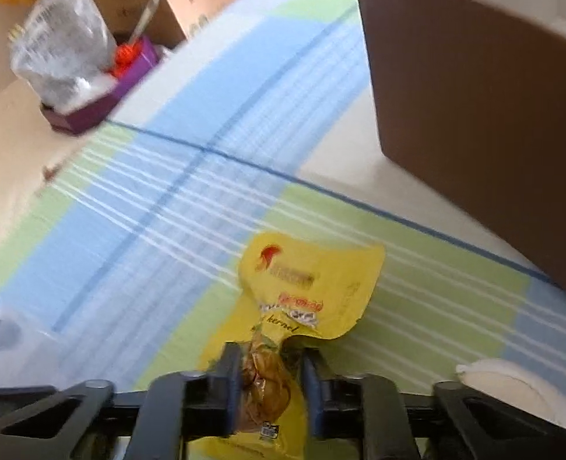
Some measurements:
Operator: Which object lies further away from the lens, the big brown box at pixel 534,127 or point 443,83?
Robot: Point 443,83
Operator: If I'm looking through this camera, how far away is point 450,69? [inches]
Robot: 6 in
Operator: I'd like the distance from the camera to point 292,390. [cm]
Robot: 12 cm
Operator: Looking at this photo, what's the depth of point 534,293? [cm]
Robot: 17 cm
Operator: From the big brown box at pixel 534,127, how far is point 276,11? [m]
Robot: 0.31 m
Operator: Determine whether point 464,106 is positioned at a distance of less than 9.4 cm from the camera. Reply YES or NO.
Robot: NO
